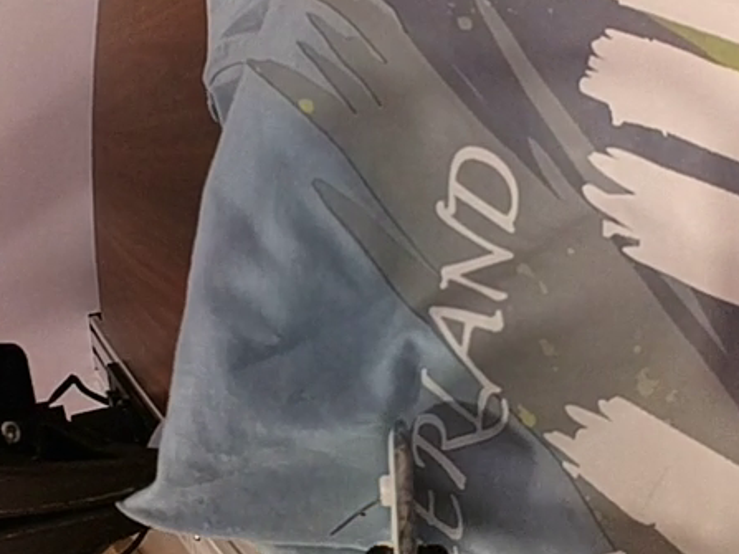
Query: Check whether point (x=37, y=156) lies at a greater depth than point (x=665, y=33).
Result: yes
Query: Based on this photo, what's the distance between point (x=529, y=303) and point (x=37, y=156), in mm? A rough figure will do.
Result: 574 millimetres
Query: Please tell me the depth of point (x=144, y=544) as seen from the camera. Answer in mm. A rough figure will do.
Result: 632 millimetres
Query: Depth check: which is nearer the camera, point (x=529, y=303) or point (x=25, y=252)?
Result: point (x=529, y=303)
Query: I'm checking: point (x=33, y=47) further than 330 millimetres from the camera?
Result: yes
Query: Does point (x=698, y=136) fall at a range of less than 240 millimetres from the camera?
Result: yes
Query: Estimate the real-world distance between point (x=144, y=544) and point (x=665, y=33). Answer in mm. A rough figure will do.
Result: 753 millimetres
